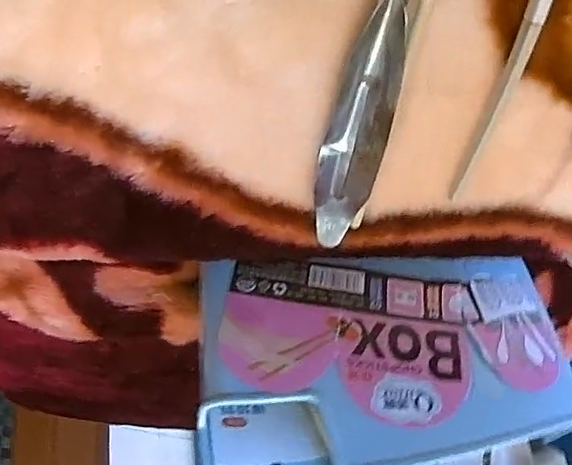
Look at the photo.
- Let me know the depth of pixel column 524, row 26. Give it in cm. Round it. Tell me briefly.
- 14 cm from the camera.
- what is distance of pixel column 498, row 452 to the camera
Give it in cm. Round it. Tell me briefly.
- 24 cm from the camera.
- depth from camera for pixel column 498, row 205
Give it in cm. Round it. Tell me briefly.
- Its depth is about 21 cm.
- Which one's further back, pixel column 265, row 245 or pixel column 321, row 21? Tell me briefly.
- Farther: pixel column 265, row 245
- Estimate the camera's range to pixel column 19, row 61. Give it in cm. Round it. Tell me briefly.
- Roughly 13 cm.
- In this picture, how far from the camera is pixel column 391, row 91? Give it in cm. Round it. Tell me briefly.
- 15 cm from the camera.
